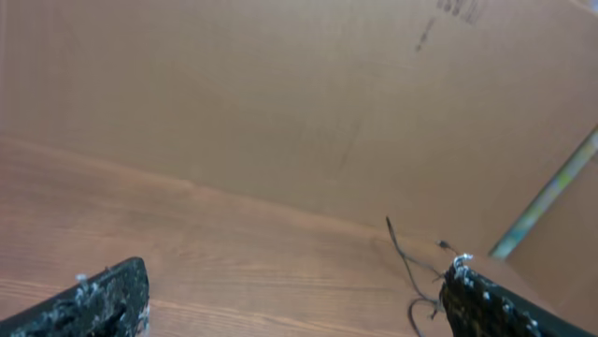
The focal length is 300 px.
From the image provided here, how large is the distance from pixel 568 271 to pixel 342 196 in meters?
0.73

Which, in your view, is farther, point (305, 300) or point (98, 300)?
point (305, 300)

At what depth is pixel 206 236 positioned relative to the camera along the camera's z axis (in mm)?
643

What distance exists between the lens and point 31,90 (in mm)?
666

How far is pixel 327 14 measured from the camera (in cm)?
68.2

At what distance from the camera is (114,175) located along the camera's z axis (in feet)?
2.32

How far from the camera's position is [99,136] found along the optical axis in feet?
2.39

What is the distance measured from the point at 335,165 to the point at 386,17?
1.263 ft

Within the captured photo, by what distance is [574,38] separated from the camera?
0.78 meters

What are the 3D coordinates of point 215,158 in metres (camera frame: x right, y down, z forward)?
(-0.220, -0.027, 0.791)

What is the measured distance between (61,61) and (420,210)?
3.325 ft

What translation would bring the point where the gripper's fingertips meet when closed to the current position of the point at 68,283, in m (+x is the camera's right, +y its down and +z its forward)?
(-0.344, 0.136, 0.353)

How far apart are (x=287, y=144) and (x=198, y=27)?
340mm

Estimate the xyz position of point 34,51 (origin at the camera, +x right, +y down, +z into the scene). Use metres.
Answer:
(-0.562, -0.249, 0.635)

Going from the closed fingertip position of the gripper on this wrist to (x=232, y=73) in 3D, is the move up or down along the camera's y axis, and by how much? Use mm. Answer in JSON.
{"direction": "up", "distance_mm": 256}

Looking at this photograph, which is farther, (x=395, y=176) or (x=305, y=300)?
(x=395, y=176)

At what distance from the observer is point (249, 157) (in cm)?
80.4

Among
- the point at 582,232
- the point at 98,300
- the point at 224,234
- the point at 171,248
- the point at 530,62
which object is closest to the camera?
the point at 98,300

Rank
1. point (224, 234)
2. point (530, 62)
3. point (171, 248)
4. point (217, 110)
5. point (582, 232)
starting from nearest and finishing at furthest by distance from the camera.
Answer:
point (171, 248) → point (224, 234) → point (217, 110) → point (530, 62) → point (582, 232)

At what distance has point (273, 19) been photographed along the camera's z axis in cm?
67.1

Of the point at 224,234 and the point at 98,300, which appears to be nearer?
the point at 98,300

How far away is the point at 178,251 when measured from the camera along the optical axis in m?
0.58

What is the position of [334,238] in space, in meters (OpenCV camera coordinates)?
(0.092, 0.186, 0.819)

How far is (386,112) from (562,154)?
0.61 metres

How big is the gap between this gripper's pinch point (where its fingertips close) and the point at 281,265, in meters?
0.58

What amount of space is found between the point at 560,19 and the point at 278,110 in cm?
74.2

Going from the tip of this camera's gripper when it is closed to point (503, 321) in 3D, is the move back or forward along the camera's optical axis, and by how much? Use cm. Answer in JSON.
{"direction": "back", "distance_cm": 2.6}
